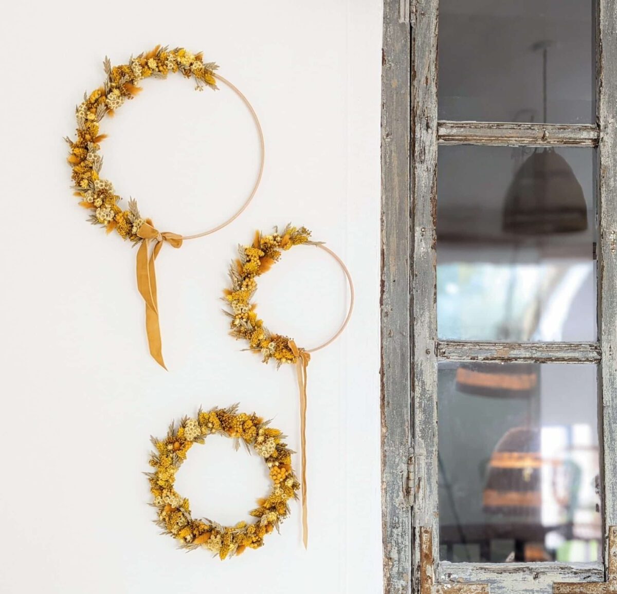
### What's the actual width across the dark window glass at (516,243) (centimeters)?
Around 28.7 cm across.

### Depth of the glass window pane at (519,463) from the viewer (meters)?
It's about 1.690 m away.

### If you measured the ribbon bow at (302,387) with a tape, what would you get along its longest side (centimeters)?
Around 35.6 cm long.

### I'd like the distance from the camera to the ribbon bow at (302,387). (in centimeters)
Roughly 161.2 cm.

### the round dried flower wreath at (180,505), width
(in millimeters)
Around 262 mm across.

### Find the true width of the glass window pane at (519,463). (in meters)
roughly 0.289 m

